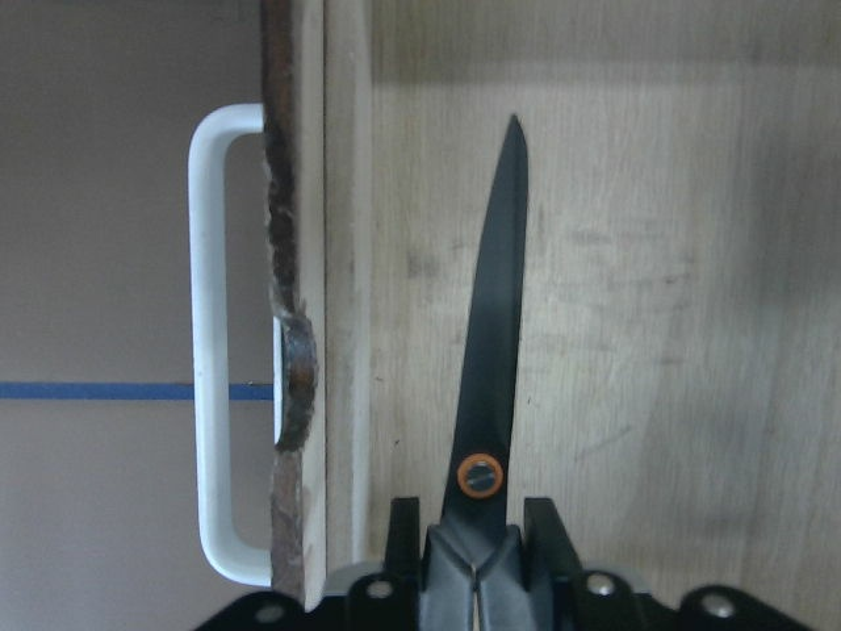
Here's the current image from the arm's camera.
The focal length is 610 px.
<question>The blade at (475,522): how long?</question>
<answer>About 0.10 meters</answer>
